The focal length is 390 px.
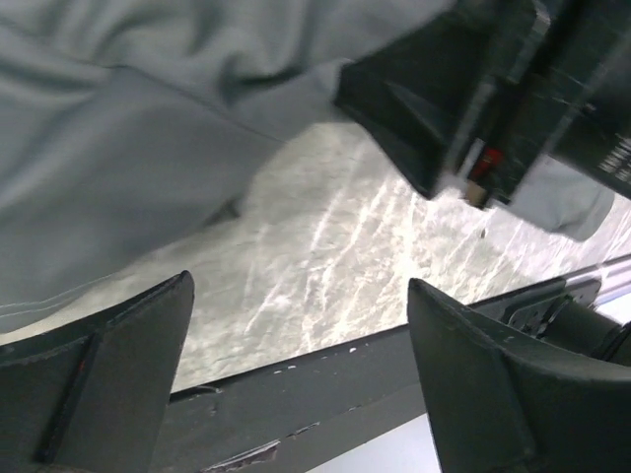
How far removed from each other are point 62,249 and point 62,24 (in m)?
0.09

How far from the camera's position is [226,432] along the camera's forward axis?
25.6cm

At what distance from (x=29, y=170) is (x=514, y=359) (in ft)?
0.57

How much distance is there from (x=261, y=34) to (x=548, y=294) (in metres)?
0.41

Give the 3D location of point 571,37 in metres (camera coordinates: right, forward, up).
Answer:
(0.065, 0.097, 0.051)

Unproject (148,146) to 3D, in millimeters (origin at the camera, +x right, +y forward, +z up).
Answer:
(-72, 167, 40)

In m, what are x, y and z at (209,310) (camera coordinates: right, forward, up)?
(-0.059, 0.216, -0.040)

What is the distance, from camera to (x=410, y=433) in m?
0.39

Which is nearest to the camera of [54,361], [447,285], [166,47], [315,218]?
[54,361]

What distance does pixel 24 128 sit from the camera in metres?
0.14

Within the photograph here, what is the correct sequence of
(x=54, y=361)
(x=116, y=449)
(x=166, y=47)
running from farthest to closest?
(x=166, y=47) → (x=116, y=449) → (x=54, y=361)

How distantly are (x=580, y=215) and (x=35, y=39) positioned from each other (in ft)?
1.53

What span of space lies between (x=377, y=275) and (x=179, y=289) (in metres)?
0.17

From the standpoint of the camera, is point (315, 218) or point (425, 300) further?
point (315, 218)

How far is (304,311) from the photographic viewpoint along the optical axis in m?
0.25

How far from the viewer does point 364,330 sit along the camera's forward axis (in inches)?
11.57

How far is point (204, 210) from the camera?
0.19 metres

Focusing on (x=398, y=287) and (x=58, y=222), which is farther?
(x=398, y=287)

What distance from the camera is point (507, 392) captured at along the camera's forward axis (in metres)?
0.07

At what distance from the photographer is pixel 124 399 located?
9.6cm

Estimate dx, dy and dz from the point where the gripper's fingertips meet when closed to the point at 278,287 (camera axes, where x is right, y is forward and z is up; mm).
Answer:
(-16, 86, -12)

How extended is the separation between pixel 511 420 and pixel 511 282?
354 millimetres

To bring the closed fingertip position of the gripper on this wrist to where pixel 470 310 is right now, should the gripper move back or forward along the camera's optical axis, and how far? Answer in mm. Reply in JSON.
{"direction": "back", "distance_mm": 42}

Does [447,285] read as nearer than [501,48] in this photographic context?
No

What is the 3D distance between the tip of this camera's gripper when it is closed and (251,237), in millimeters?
71

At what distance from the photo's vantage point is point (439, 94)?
143mm

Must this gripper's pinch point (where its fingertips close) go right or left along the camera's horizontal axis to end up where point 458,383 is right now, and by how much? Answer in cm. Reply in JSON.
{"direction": "right", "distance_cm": 4.2}
